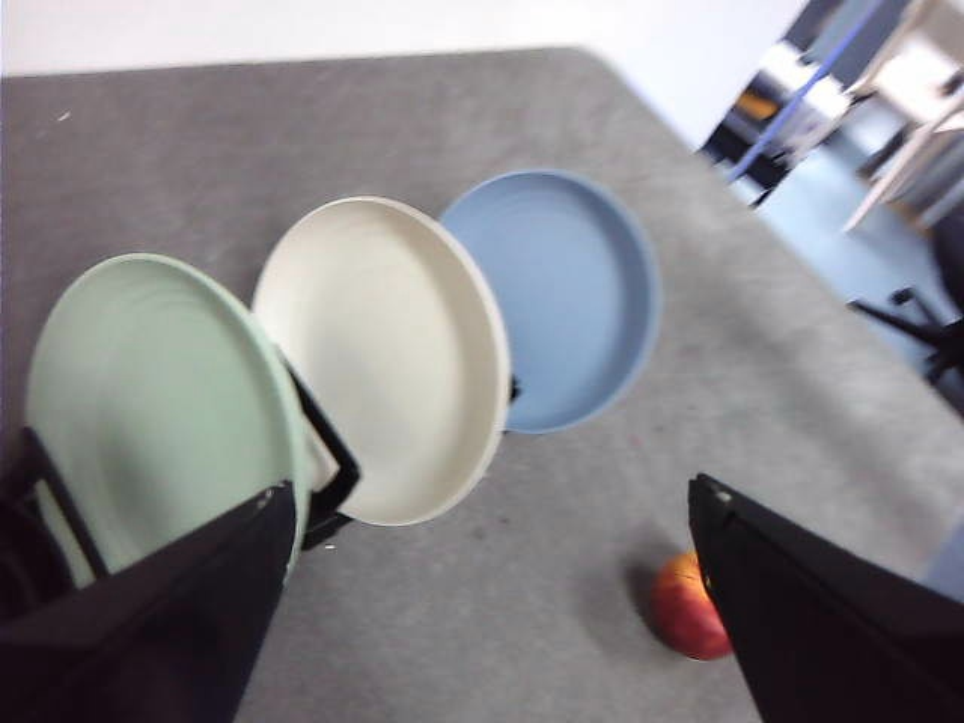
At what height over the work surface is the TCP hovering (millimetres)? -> 333 millimetres
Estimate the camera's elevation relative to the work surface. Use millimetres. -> 447 millimetres
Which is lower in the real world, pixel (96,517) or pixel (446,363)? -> pixel (96,517)
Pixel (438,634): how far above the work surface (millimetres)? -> 0 millimetres
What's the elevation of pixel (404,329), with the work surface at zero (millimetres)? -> 115 millimetres
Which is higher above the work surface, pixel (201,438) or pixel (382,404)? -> pixel (201,438)
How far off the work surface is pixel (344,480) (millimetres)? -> 63 millimetres
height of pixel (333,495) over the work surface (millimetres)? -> 45 millimetres
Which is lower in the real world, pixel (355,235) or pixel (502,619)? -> pixel (502,619)
